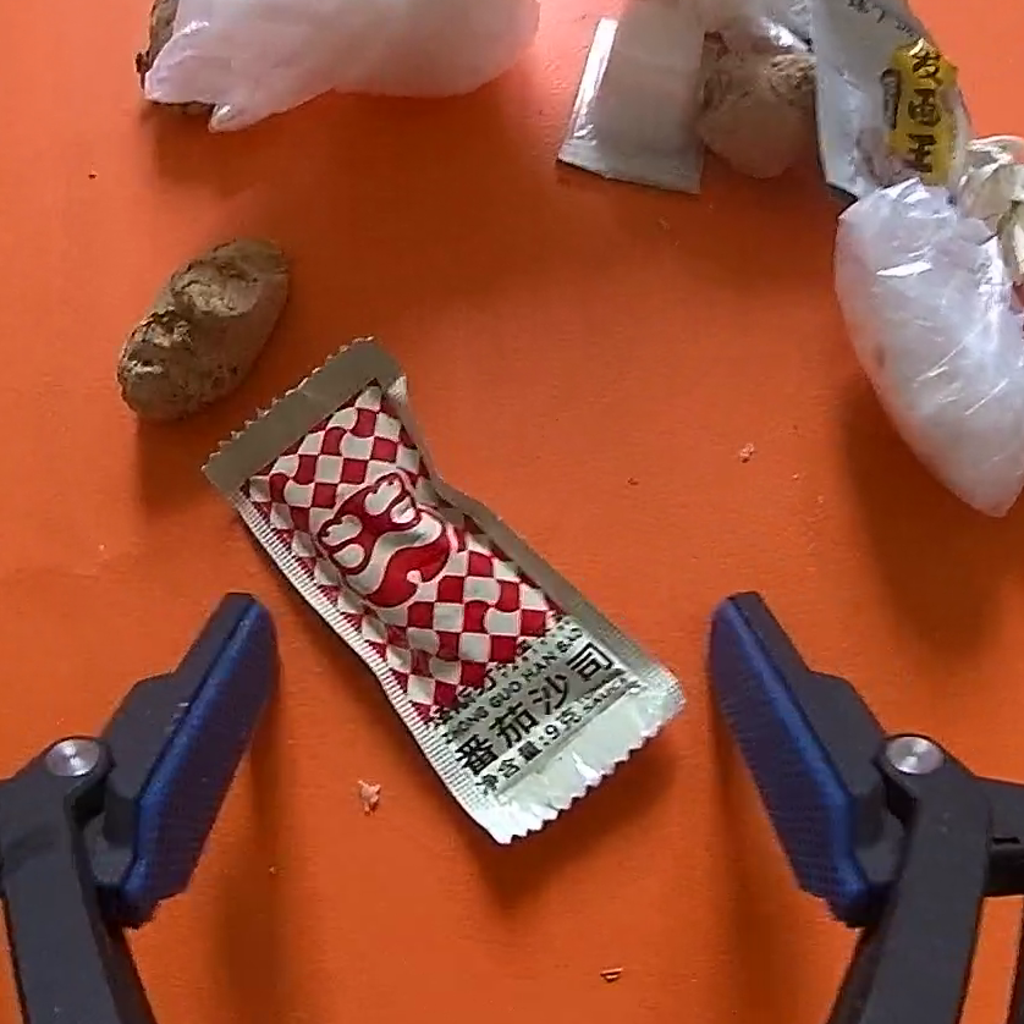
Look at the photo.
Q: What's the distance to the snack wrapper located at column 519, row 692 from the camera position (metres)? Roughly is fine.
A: I'd say 0.11 meters.
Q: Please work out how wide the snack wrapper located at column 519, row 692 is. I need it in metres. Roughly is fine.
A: Approximately 0.03 meters.
